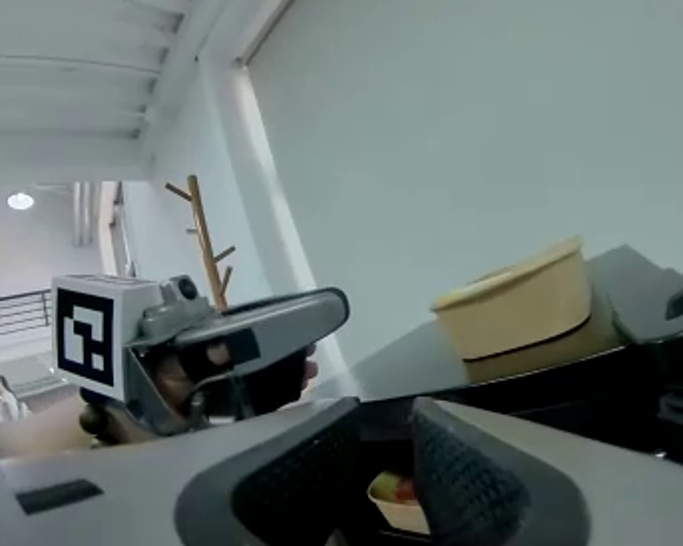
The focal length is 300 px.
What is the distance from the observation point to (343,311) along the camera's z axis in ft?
0.568

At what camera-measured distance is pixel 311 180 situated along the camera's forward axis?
1174 mm

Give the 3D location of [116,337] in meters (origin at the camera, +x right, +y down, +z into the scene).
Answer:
(-0.123, 0.036, 0.148)

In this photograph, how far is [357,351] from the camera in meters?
1.161

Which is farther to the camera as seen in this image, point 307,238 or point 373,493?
point 307,238

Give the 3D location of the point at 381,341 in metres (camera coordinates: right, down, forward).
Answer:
(0.140, 0.250, 1.070)

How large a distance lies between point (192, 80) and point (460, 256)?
1721 mm

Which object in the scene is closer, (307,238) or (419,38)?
(419,38)

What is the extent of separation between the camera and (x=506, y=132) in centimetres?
65.6

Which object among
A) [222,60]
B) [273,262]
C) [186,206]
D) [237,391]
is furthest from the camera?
[186,206]

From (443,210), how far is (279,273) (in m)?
0.657

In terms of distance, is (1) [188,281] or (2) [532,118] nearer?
(1) [188,281]

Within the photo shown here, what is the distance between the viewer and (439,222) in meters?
0.836

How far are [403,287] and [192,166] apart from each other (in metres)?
1.325

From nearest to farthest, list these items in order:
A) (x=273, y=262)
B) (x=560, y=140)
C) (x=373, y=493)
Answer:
1. (x=373, y=493)
2. (x=560, y=140)
3. (x=273, y=262)

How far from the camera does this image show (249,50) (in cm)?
134.9

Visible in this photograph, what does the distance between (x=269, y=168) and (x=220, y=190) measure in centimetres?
24.5

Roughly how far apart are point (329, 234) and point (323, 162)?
0.276m

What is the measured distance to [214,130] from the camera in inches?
51.14

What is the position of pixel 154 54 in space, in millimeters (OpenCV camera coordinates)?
(-1170, -1266, 1444)

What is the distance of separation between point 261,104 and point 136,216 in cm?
202.5

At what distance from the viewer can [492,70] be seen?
0.639 metres

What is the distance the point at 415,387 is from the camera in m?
0.184
